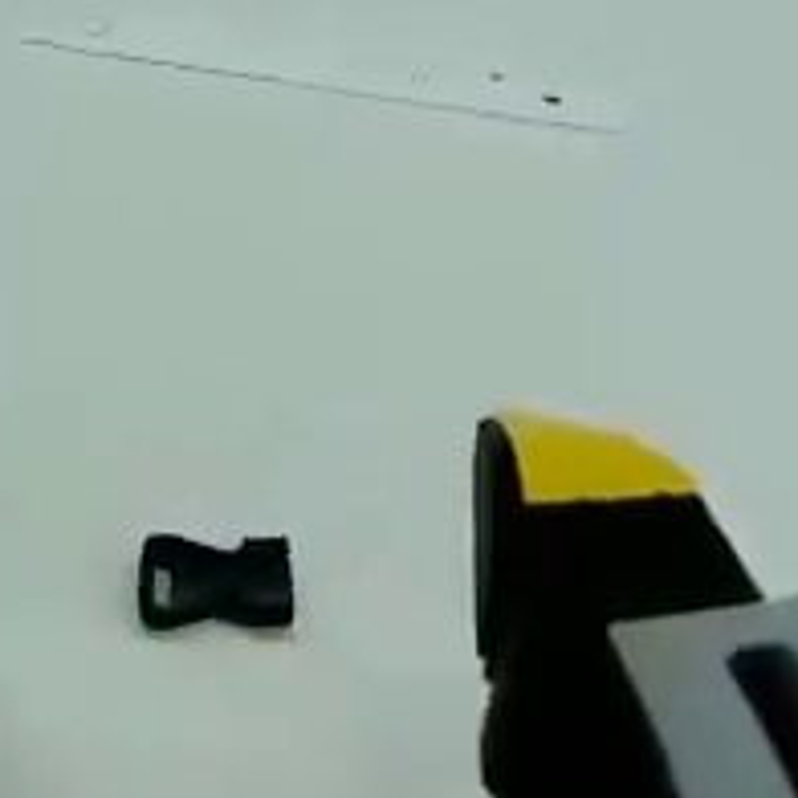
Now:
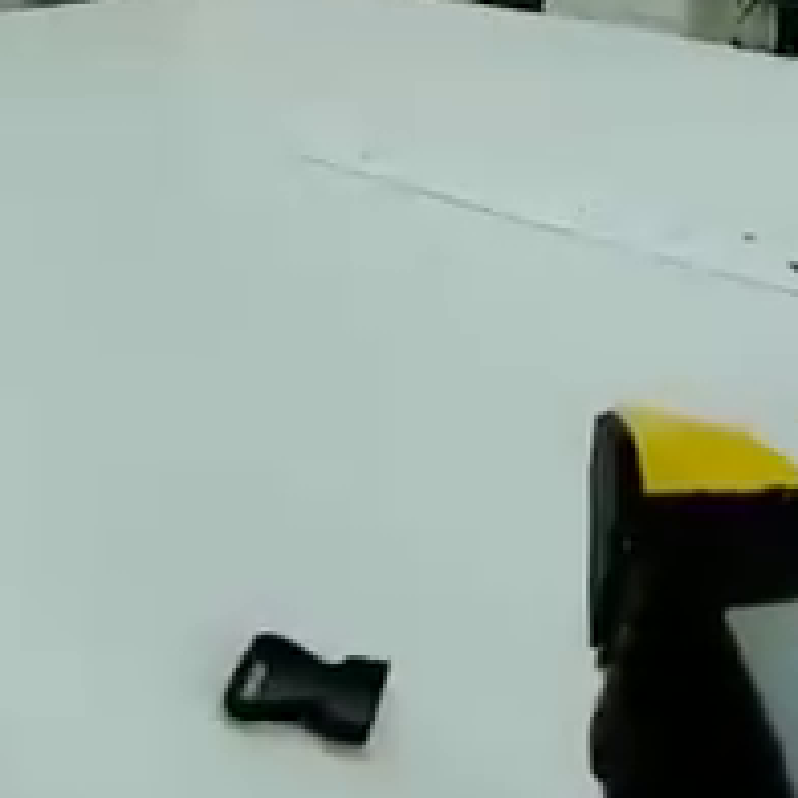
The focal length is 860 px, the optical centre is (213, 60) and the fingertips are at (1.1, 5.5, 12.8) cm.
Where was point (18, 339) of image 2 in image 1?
out of view
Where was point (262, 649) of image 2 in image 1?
[157, 552]
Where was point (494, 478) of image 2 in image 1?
[319, 340]
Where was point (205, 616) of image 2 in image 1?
[85, 529]
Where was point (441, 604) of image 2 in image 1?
[315, 470]
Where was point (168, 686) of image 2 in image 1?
[78, 606]
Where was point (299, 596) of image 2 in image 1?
[168, 491]
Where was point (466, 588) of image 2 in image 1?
[336, 455]
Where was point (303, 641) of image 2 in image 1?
[193, 535]
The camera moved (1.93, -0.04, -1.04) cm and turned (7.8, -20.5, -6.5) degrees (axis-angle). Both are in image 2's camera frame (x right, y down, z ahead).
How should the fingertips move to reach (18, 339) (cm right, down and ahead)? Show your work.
In image 1: out of view, so can't triangulate
Depth by eye ≈ 28.5 cm
Right of the camera ≈ -6.8 cm
Down from the camera ≈ 9.8 cm
Offset = (right, down, depth) - fingertips = (-6.8, 9.8, 28.5) - (1.1, 5.5, 12.8) = (-7.9, 4.3, 15.7) cm
Between the fingers? no
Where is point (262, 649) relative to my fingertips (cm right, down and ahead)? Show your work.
In image 1: (157, 552)
Lens distortion: too large to triangulate
Depth by eye ≈ 13.9 cm
Right of the camera ≈ 1.0 cm
Down from the camera ≈ 11.5 cm
Offset = (right, down, depth) - fingertips = (1.0, 11.5, 13.9) - (1.1, 5.5, 12.8) = (-0.1, 6.0, 1.1) cm
Between the fingers? no
